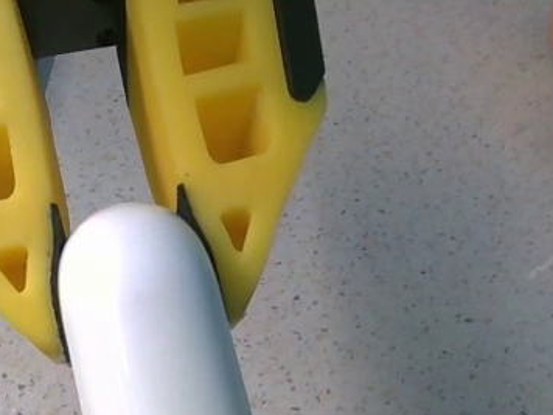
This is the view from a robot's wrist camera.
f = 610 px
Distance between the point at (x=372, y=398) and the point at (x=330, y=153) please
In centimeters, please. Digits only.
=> 19.6
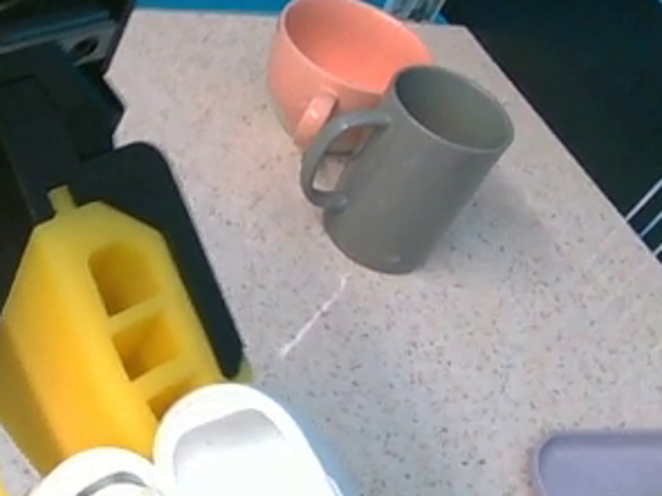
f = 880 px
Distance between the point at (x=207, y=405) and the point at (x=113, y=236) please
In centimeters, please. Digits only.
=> 3.0
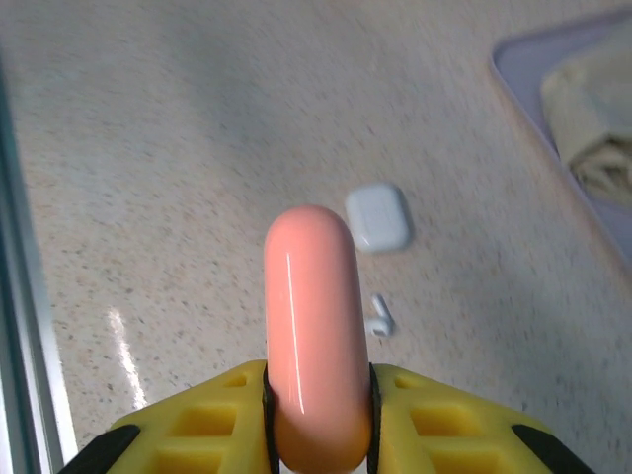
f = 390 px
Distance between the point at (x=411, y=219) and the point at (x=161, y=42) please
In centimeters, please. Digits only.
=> 34.5
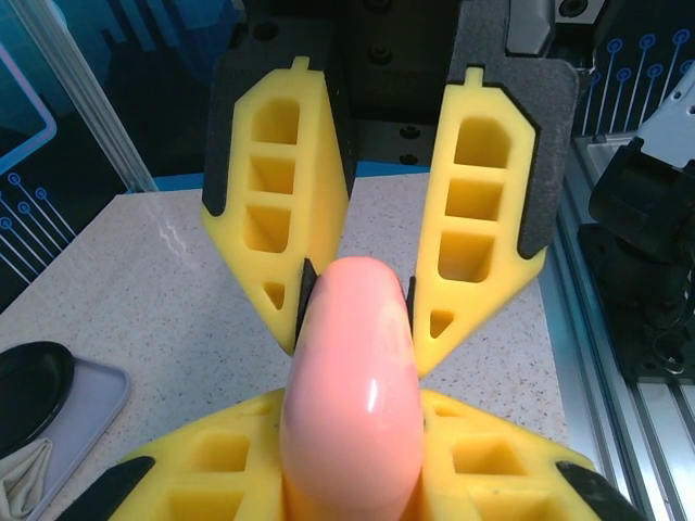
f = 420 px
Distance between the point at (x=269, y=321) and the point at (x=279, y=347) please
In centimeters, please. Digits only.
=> 36.6
